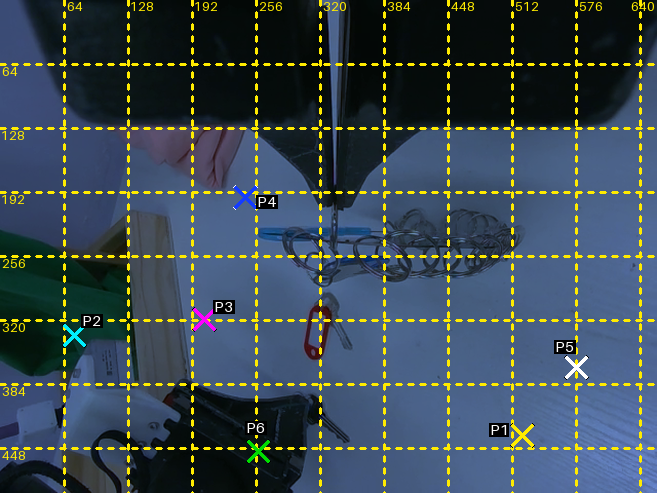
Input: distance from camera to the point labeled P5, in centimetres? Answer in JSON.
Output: {"result_cm": 23.1}
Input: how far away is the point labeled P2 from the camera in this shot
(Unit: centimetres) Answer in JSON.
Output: {"result_cm": 48.1}
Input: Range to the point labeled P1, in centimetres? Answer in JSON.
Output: {"result_cm": 24.5}
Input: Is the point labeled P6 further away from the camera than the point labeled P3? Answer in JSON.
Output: {"result": false}
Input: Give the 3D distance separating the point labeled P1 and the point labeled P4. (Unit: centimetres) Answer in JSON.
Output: {"result_cm": 32.7}
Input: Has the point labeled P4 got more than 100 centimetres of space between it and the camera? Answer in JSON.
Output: {"result": false}
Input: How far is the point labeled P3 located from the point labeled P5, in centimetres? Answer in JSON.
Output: {"result_cm": 36.1}
